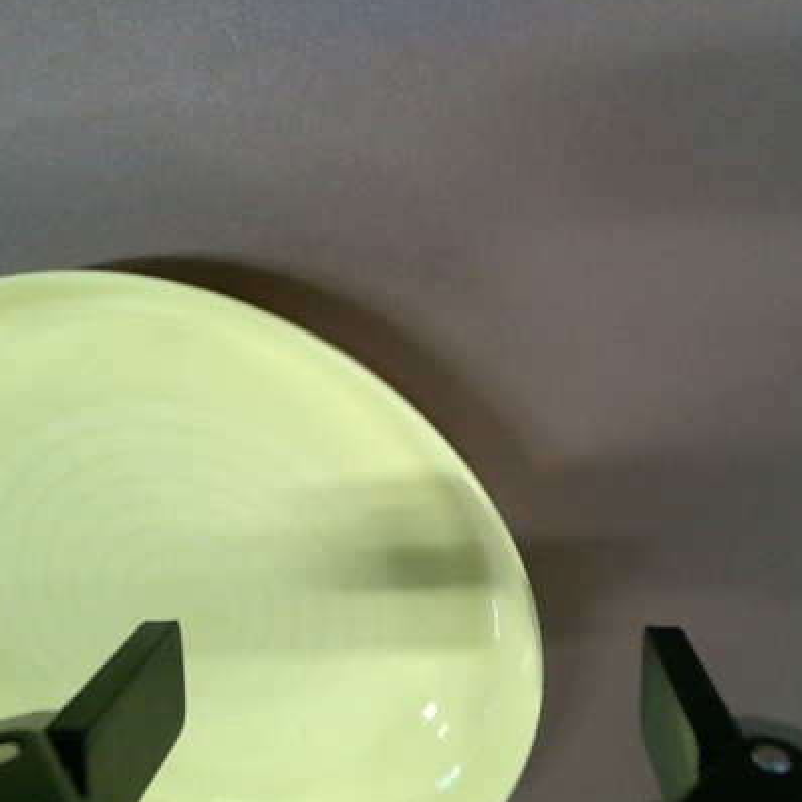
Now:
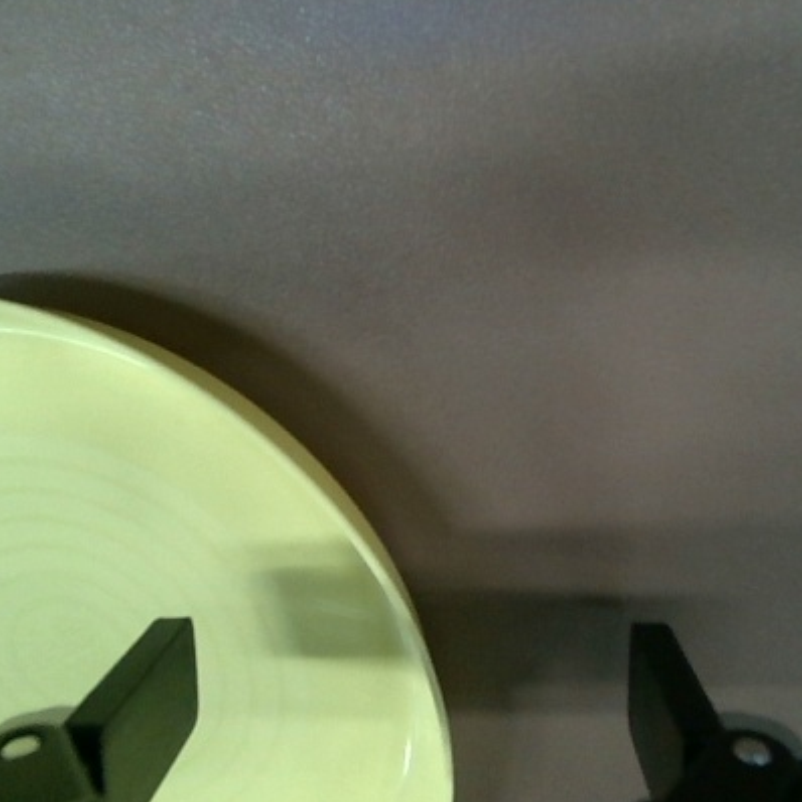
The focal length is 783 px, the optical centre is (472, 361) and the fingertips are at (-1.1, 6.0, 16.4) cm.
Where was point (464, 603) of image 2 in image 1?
[545, 532]
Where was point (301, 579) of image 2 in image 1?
[395, 518]
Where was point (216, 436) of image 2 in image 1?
[319, 390]
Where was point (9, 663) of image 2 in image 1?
[121, 611]
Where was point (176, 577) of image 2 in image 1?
[281, 522]
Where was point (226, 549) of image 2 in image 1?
[328, 493]
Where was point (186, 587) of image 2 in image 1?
[290, 530]
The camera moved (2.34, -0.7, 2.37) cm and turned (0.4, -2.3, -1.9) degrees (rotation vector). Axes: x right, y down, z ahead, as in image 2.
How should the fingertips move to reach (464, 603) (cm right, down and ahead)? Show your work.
In image 1: (545, 532)
Lens distortion: small
With the camera's turn undone = (545, 532) rotated by (-0.4, 2.3, 1.9) degrees = (571, 541)
Shift in x = 571 - 464 = 107 px
Pixels from centre = 571 - 472 = 99 px
Depth = (focal length · move right - pixels from centre · move ahead) / shift = (783 · 2.34 - 99 · 2.37) / 107 = (1832.22 - 234.63) / 107 = 1597.59 / 107 = 14.9 cm
Right of the camera = (x - centre x) · depth / focal length = (464 - 472) · 14.9 / 783 = -0.2 cm
Down from the camera = (y - centre y) · depth / focal length = (603 - 361) · 14.9 / 783 = 4.6 cm
From the fingertips = (right, down, depth) - fingertips = (-0.2, 4.6, 14.9) - (-1.1, 6.0, 16.4) = (0.9, -1.4, -1.5) cm
Is that point where the fingertips would close? maybe
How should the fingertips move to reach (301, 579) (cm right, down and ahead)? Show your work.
In image 1: (395, 518)
Lens distortion: small
With the camera's turn undone = (395, 518) rotated by (-0.4, 2.3, 1.9) degrees = (421, 521)
Shift in x = 421 - 301 = 120 px
Pixels from centre = 421 - 472 = -51 px
Depth = (focal length · move right - pixels from centre · move ahead) / shift = (783 · 2.34 - (-51) · 2.37) / 120 = (1832.22 - (-120.87)) / 120 = 1953.09 / 120 = 16.3 cm
Right of the camera = (x - centre x) · depth / focal length = (301 - 472) · 16.3 / 783 = -3.6 cm
Down from the camera = (y - centre y) · depth / focal length = (579 - 361) · 16.3 / 783 = 4.5 cm
From the fingertips = (right, down, depth) - fingertips = (-3.6, 4.5, 16.3) - (-1.1, 6.0, 16.4) = (-2.5, -1.5, -0.1) cm
Is that point where the fingertips would close? maybe
